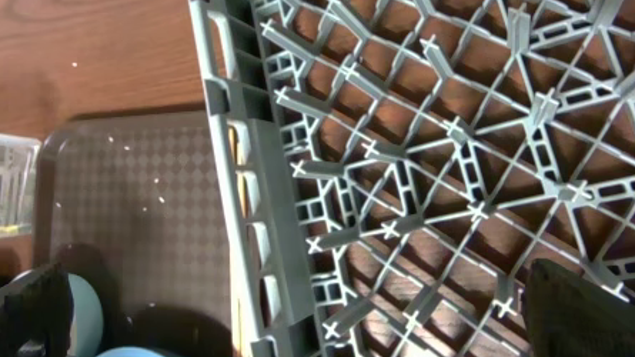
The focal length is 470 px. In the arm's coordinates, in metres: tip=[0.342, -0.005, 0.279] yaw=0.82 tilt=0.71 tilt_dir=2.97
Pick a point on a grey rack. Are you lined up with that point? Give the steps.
Grey rack: pixel (336, 184)
Spot straight below the gripper: (459, 228)
Gap right in the picture ≈ -0.094 m
Gap up in the picture ≈ 0.032 m
Picture right, in the arm's axes = (cos(yaw), sin(yaw)) = (cos(0.82), sin(0.82)) = (0.682, 0.731)
Picture up, in the arm's axes = (-sin(yaw), cos(yaw)) = (-0.731, 0.682)
Move = gap right · picture right + gap up · picture up = -0.094 · (0.682, 0.731) + 0.032 · (-0.731, 0.682) = (-0.087, -0.047) m
Target = tip + move = (0.342, -0.005) + (-0.087, -0.047) = (0.255, -0.052) m
Distance to move = √((-0.087)² + (-0.047)²) = 0.099 m
Lined up (within 0.02 m)? 0.099 ≥ 0.02, so no
